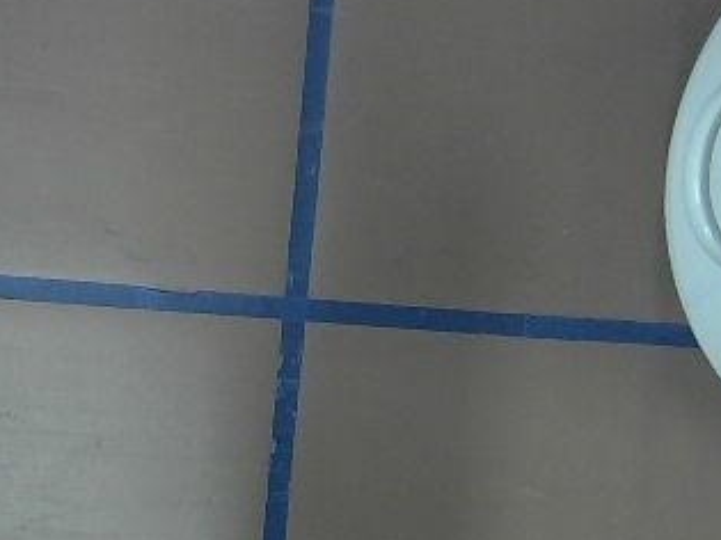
> How far from the surface at (623, 195) is the surface at (387, 346)? No need to be exact.
Around 5 in, point to point.
> In this picture, how far from the camera is the surface at (623, 195)? No need to be exact.
Its depth is about 18 in.
> Could you tell me how far apart the surface at (193, 456) and the surface at (17, 287) really are? No need to be exact.
approx 4 in
